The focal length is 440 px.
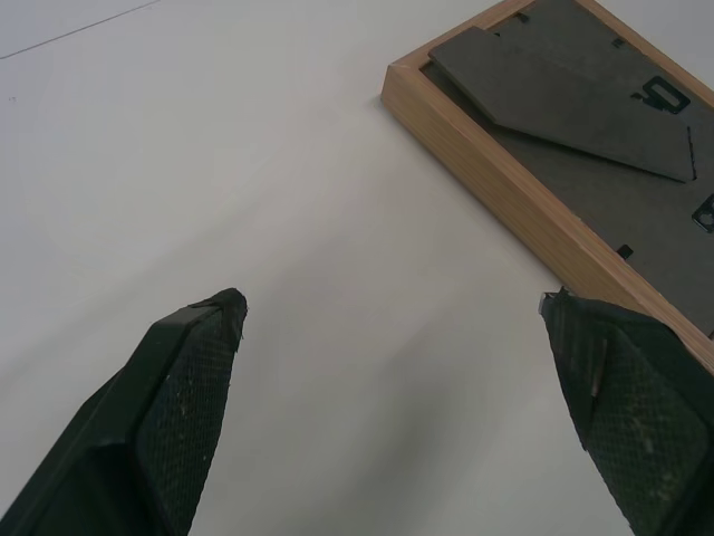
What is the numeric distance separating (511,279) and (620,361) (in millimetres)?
111

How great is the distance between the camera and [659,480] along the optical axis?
6.2 cm

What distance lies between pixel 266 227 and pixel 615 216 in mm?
136

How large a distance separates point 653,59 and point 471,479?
0.685 ft

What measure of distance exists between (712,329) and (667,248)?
33 millimetres

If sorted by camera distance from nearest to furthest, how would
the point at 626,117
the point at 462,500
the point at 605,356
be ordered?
1. the point at 605,356
2. the point at 462,500
3. the point at 626,117

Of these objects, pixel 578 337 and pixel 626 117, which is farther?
pixel 626 117

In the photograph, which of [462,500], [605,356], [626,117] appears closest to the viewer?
[605,356]

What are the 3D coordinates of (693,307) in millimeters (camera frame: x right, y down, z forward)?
(124, 14, 160)

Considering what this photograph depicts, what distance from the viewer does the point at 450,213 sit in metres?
0.19

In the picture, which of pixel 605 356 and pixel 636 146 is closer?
pixel 605 356

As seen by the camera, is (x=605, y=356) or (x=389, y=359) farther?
(x=389, y=359)

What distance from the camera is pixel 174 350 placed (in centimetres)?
6.8

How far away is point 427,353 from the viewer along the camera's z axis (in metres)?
0.16

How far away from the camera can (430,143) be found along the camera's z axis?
19.2 centimetres

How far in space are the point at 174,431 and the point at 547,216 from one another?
147 mm

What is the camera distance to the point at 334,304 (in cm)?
16.4

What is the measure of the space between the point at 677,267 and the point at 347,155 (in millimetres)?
138

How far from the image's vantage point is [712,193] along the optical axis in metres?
0.18

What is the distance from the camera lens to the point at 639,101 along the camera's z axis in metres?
0.19

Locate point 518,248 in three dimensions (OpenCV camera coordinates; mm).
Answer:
(68, -9, 185)

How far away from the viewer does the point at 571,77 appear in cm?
19.1

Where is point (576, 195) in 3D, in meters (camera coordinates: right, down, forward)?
(0.085, -0.029, 0.170)
